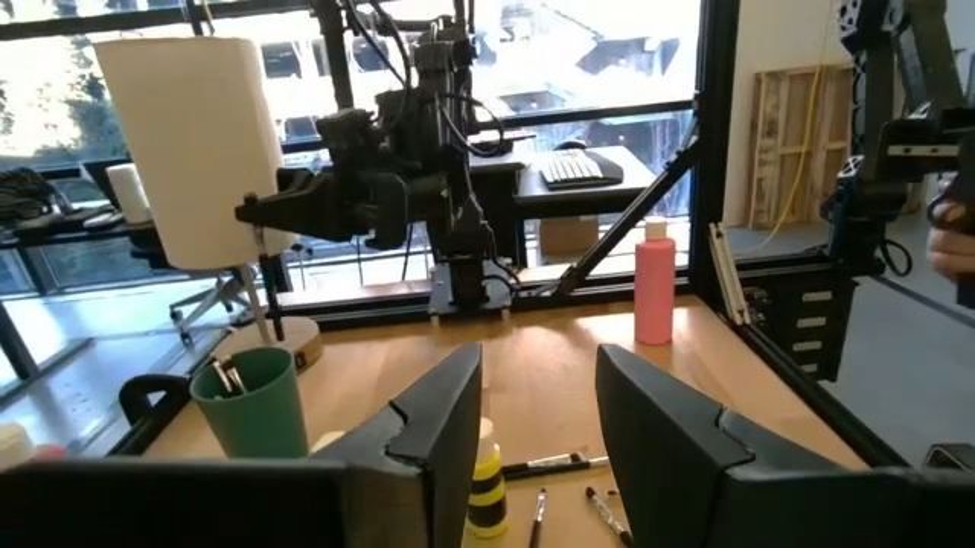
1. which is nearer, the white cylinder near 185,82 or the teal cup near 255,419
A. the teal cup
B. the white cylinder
A
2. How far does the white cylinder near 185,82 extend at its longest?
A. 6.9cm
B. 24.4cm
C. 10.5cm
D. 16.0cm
B
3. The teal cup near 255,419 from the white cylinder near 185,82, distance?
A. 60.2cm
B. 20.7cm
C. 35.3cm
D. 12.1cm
C
